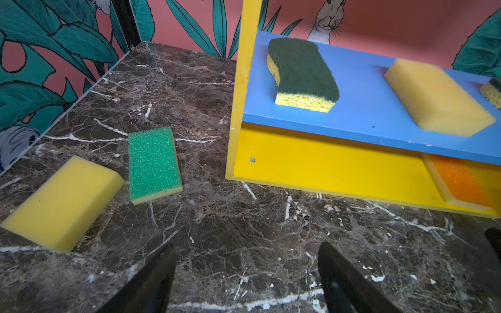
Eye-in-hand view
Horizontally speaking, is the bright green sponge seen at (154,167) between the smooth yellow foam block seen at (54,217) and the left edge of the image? no
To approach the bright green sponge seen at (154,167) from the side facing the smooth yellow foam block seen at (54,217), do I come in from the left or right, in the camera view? left
